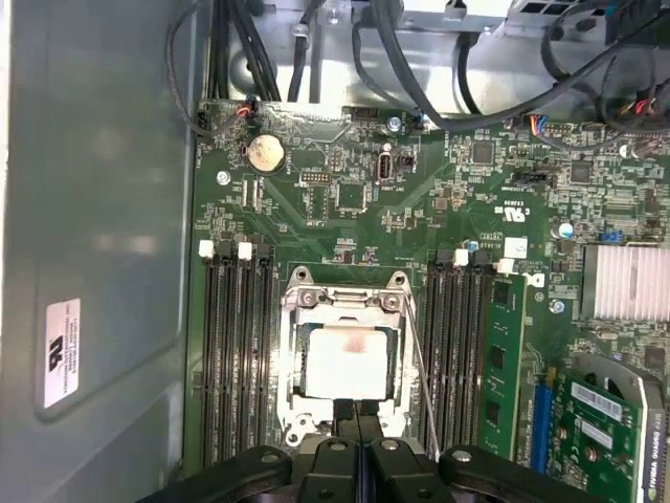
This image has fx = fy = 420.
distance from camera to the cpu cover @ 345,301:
231 mm.
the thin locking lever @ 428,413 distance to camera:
237 mm.
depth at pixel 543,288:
239 mm.
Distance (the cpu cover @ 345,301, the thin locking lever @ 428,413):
81 mm.
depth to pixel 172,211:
211 mm.
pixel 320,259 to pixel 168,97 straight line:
112 mm.
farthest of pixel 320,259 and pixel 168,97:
Pixel 320,259.
